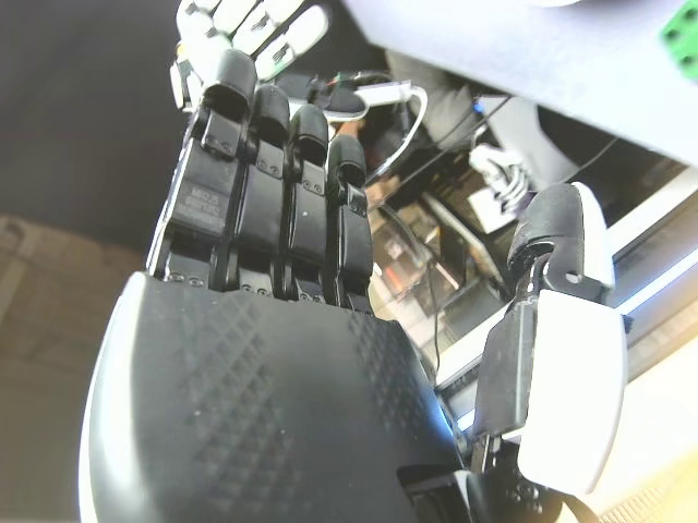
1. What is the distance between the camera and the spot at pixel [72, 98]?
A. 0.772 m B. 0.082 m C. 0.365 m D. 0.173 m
A
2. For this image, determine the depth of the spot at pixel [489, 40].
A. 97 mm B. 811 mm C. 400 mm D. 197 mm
C
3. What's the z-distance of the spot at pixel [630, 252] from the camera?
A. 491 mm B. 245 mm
A
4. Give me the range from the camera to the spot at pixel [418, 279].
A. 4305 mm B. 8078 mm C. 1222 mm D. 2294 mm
D
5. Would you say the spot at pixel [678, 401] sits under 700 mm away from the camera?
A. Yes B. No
A
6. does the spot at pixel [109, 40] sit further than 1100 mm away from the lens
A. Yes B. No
B
